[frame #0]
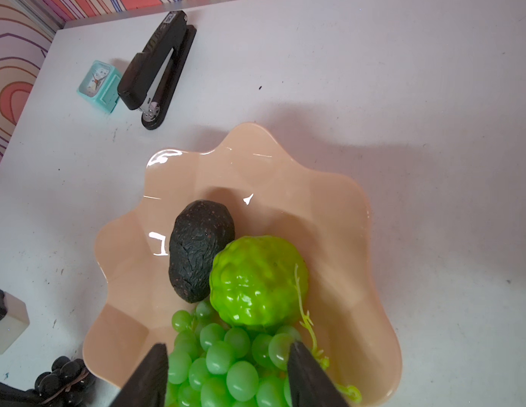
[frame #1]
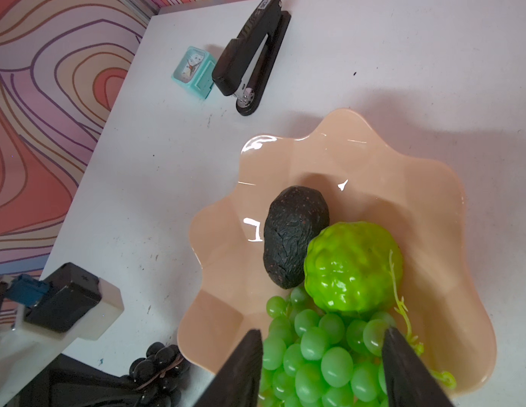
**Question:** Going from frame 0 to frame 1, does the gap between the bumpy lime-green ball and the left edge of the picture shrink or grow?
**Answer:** grow

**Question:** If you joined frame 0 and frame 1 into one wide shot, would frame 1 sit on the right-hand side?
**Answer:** no

